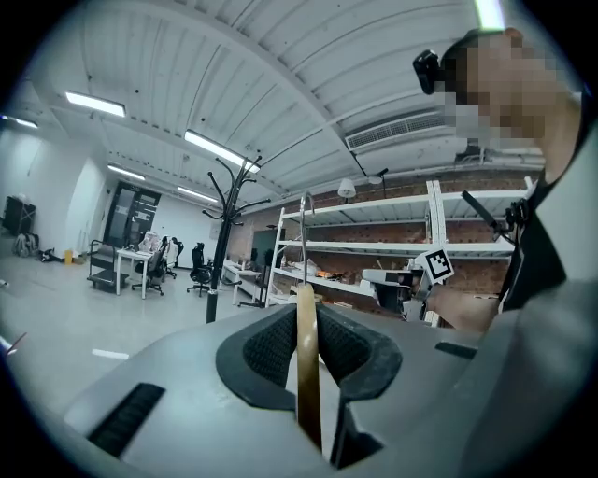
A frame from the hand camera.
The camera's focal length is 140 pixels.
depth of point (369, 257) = 1.82 m
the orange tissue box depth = not found
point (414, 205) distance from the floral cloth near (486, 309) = not in this picture
